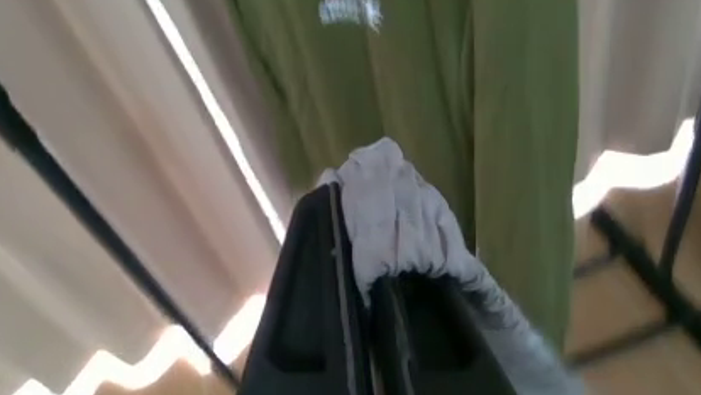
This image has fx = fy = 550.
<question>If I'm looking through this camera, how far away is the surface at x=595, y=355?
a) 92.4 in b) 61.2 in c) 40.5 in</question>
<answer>c)</answer>
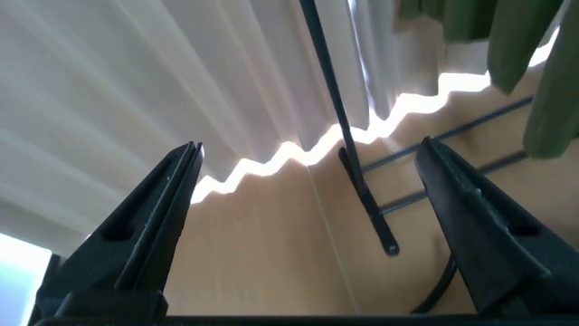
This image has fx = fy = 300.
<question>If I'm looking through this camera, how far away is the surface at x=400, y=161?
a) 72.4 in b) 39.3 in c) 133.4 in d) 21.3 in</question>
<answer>b)</answer>
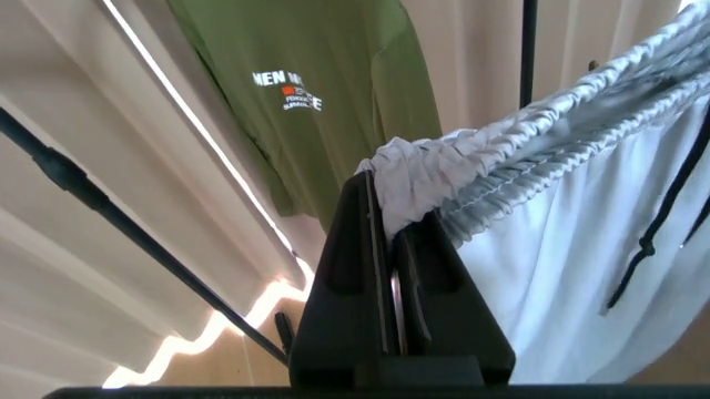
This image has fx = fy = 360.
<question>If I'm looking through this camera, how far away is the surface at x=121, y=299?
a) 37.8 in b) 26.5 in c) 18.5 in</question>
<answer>a)</answer>
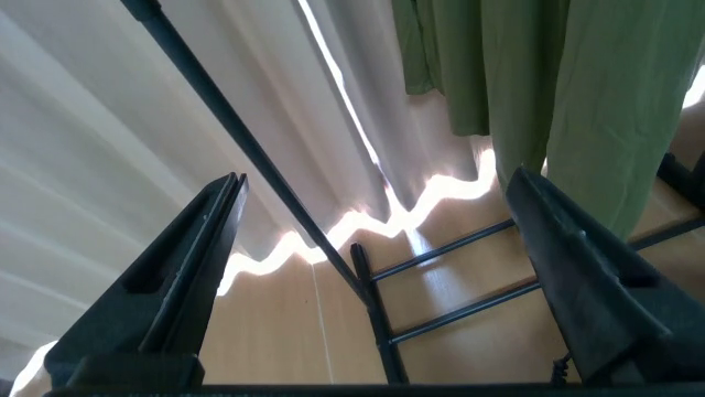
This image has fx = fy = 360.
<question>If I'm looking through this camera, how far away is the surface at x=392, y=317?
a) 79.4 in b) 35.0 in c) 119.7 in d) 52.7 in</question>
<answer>b)</answer>
